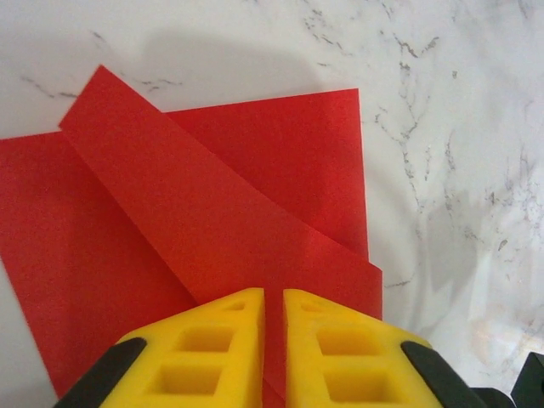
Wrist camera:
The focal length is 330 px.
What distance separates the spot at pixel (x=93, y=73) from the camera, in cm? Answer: 6.2
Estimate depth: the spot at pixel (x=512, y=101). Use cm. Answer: 19.1
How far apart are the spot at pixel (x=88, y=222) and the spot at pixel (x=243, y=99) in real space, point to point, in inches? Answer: 1.8
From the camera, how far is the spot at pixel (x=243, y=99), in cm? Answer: 8.3
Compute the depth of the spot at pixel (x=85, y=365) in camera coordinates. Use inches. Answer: 2.6
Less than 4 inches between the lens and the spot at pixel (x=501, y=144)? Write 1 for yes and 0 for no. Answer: 0
